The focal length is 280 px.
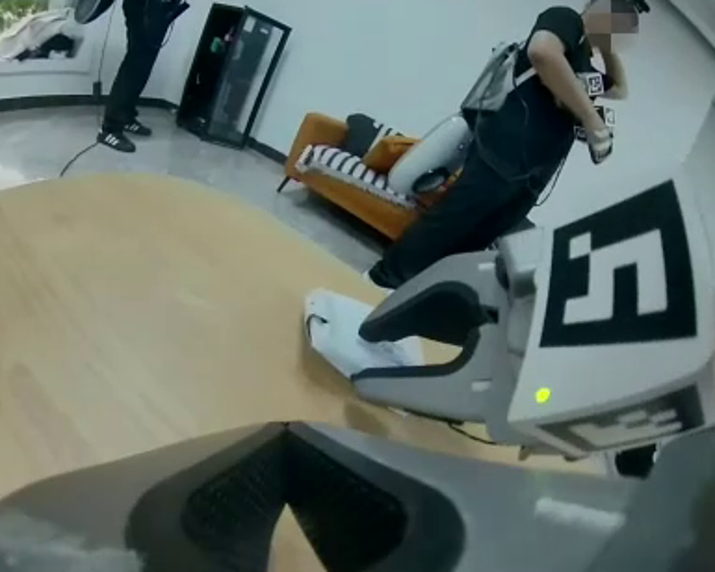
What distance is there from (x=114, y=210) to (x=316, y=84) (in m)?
2.186

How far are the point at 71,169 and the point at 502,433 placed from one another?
1.583 m

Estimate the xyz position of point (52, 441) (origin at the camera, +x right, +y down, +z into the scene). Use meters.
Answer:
(-0.141, 0.080, 0.074)

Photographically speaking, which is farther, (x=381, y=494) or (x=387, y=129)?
(x=387, y=129)

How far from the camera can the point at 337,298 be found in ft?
0.797

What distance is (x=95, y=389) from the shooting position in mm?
105

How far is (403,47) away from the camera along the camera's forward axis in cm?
161.7

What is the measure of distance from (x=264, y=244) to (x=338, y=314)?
13.9cm

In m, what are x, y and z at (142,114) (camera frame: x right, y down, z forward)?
(-1.722, -1.499, 1.663)

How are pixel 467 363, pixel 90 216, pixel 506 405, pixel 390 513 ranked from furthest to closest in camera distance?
pixel 90 216 > pixel 467 363 > pixel 506 405 > pixel 390 513

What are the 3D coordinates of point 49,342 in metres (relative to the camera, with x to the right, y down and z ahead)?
(-0.178, 0.036, 0.100)

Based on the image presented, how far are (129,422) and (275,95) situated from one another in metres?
2.495

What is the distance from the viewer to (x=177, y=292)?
188mm

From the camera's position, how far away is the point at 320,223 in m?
1.596

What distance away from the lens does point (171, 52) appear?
1738mm

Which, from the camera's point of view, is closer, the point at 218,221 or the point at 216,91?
the point at 218,221

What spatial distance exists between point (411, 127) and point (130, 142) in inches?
71.48

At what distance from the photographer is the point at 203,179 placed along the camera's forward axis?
130.0cm

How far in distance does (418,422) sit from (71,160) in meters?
1.657

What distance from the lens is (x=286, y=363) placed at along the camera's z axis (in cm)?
20.2

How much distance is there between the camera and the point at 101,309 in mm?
138

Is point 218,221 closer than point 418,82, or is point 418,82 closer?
point 218,221

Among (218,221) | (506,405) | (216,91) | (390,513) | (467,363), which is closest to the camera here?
(390,513)
